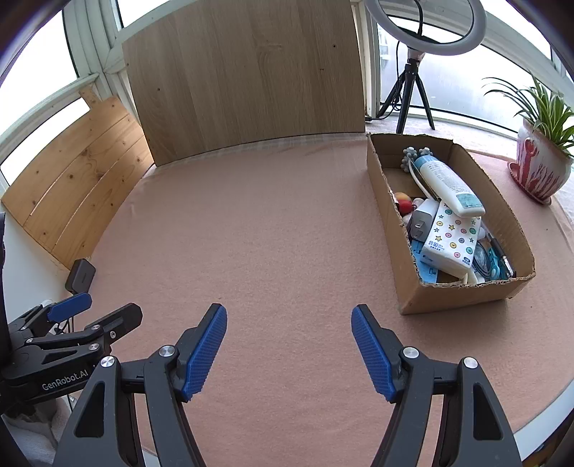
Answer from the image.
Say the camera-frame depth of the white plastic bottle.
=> Approximately 18.7 cm.
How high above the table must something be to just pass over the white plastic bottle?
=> Approximately 8.2 cm.
